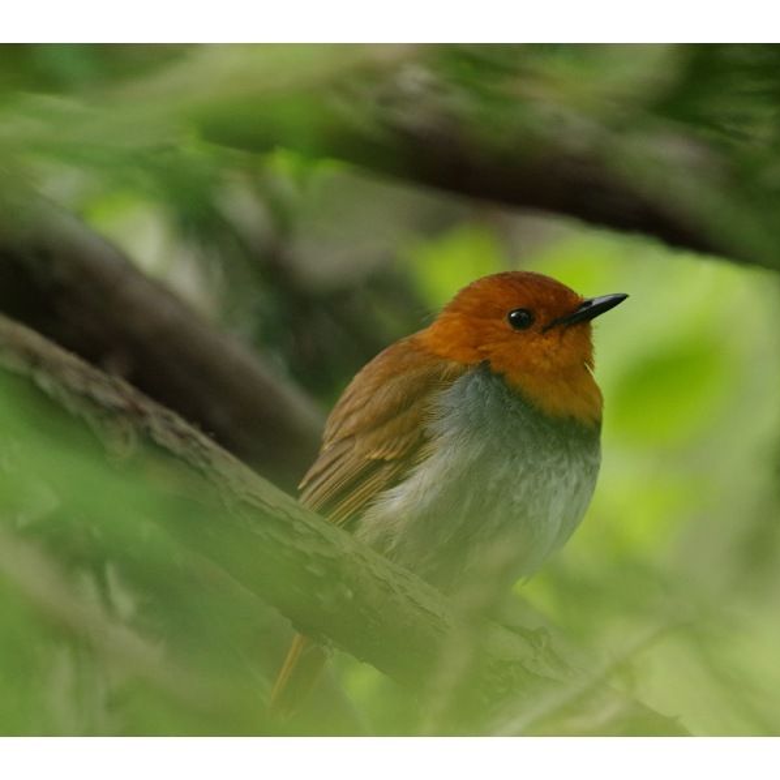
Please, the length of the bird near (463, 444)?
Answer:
about 13.0 cm
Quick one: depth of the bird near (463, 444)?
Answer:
about 49.8 cm
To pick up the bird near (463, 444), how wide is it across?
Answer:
about 6.7 cm
